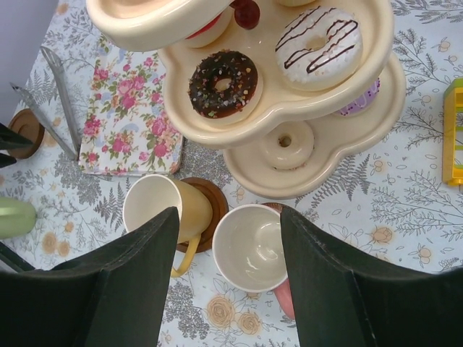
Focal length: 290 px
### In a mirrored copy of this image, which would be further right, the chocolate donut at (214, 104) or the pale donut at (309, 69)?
the chocolate donut

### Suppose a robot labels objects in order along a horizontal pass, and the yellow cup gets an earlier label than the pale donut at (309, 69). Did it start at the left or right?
left

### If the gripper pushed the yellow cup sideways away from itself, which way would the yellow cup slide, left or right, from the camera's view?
left

